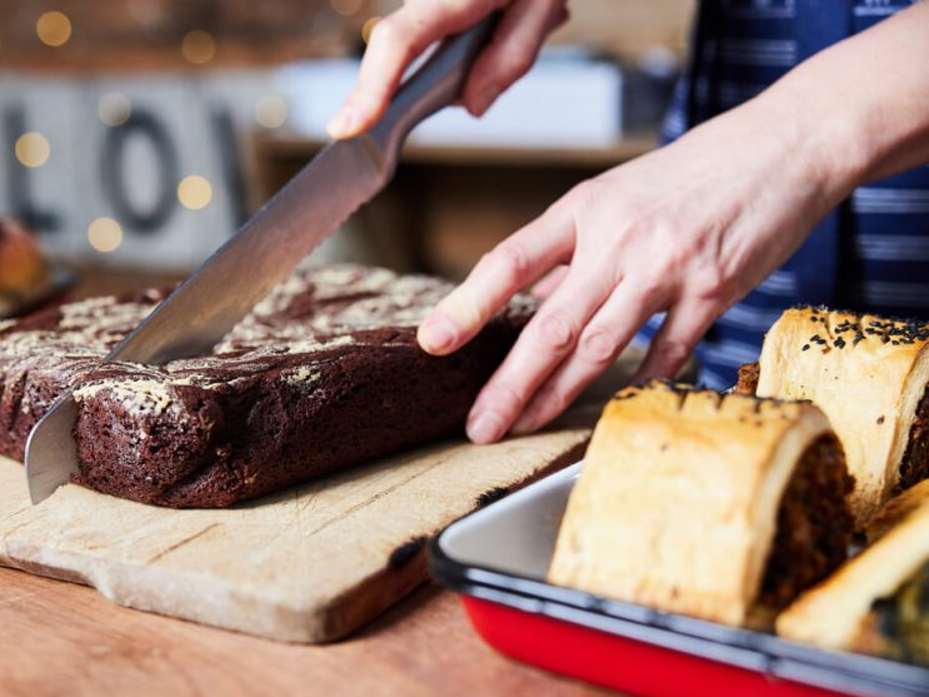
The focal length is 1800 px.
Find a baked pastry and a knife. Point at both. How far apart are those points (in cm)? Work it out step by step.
Baked pastry: pixel (229, 397), depth ~ 78.7 cm
Knife: pixel (265, 245), depth ~ 85.5 cm
Gap in the image plane ~ 7.4 cm
Depth gap = 85.5 - 78.7 = 6.8 cm
Straight-line distance = sqrt(gap in the image plane**2 + depth gap**2) = sqrt(7.4**2 + 6.8**2) = 10.0 cm
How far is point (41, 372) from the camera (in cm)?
82.0
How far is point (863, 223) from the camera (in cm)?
101.3
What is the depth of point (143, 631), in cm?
71.1
